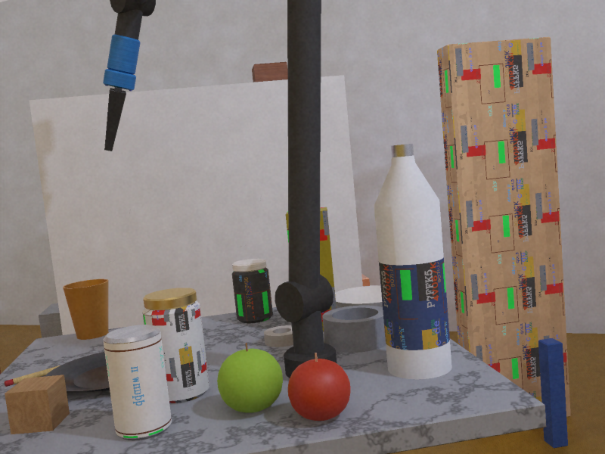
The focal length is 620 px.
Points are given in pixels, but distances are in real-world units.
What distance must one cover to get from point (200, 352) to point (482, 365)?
38.5cm

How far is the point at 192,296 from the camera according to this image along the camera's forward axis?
0.83 meters

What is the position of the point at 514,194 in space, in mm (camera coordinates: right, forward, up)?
(797, 2343, 121)

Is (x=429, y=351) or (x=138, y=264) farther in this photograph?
(x=138, y=264)

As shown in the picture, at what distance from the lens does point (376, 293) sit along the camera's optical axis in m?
1.28

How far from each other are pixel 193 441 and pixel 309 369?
154 mm

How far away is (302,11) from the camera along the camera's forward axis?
784mm

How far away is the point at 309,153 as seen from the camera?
0.82m

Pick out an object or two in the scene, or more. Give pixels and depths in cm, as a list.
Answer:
- cup [88,307]: 119.5 cm
- jar [179,340]: 81.7 cm
- can [138,381]: 71.5 cm

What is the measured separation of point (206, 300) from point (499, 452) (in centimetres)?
132.9

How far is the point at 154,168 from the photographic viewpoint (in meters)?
1.50

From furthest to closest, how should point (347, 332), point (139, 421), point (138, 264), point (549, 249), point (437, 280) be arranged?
point (549, 249)
point (138, 264)
point (347, 332)
point (437, 280)
point (139, 421)

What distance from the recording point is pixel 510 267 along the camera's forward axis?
2368 millimetres

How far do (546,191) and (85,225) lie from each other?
5.544ft

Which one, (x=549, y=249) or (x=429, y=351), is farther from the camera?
(x=549, y=249)

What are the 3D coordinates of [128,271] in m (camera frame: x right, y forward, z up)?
(-0.422, 1.517, -0.108)

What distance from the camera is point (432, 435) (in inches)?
27.57

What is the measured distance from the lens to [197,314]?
0.84 metres
